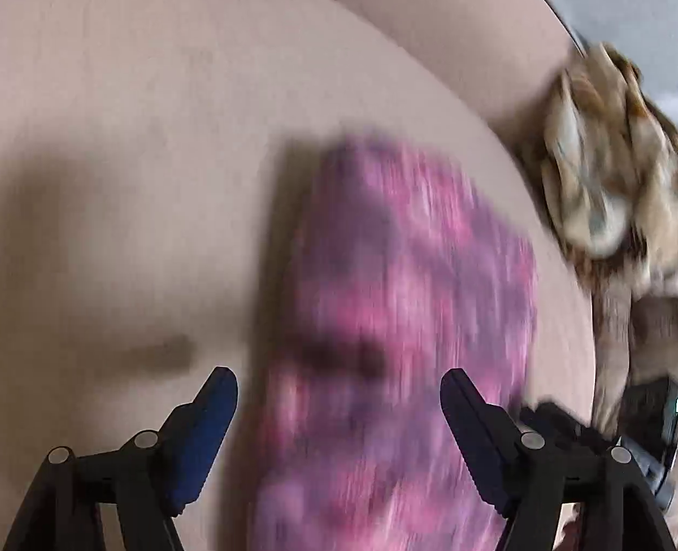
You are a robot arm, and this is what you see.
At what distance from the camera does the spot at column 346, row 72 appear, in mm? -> 272mm
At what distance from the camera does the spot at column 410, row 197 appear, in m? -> 0.18m
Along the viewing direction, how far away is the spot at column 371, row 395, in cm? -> 15cm
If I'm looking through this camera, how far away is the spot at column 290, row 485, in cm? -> 13cm
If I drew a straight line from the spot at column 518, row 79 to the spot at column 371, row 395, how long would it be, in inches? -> 19in
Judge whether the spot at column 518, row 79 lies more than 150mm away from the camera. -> Yes
